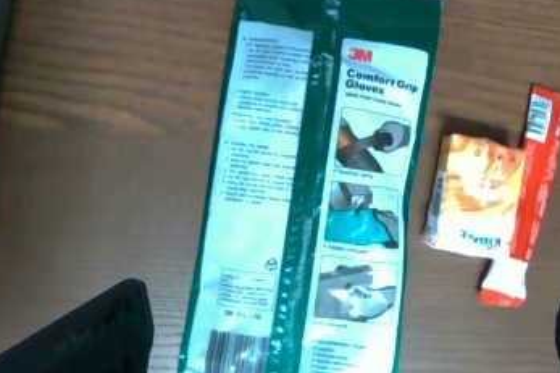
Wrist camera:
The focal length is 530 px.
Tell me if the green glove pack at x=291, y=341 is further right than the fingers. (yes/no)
No.
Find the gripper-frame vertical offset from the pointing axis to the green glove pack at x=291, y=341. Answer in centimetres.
Down 18.9cm.
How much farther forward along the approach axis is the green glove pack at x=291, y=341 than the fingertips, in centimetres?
15.9cm.
